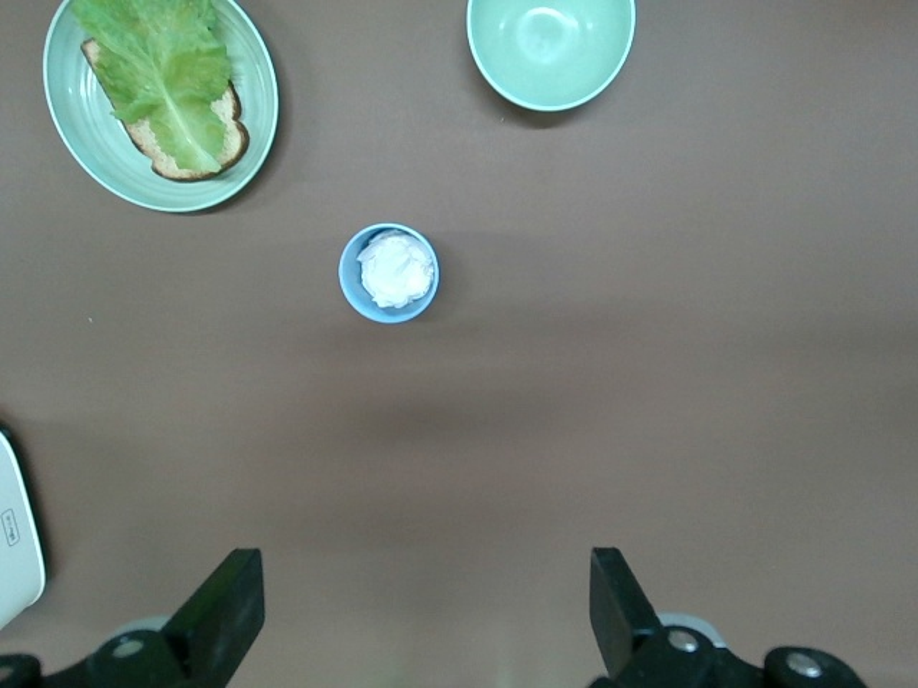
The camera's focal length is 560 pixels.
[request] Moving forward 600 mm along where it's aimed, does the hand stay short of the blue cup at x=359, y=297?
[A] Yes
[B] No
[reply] B
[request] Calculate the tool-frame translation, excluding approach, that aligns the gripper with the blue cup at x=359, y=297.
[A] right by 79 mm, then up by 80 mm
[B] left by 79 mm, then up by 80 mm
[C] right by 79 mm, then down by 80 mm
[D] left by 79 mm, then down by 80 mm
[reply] B
